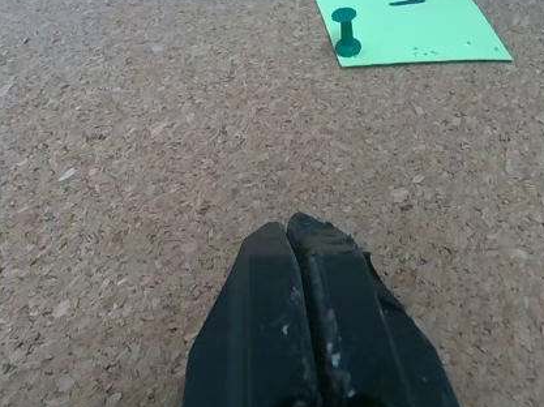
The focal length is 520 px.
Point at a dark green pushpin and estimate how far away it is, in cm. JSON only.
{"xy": [345, 33], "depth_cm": 14.7}
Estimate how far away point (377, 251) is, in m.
0.107
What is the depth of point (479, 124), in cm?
13.1
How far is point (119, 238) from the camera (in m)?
0.111
